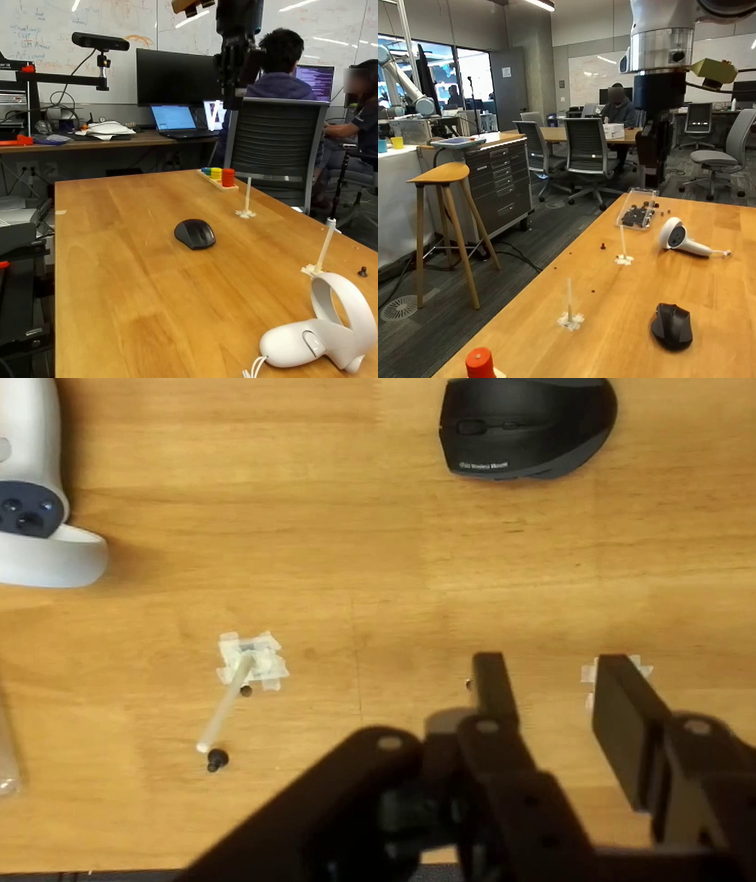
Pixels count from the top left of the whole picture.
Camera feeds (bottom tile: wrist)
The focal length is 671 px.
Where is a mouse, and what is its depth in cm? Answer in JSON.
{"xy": [528, 416], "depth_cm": 37.8}
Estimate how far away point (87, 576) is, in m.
0.397
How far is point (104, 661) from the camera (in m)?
0.475
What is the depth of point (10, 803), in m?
0.517
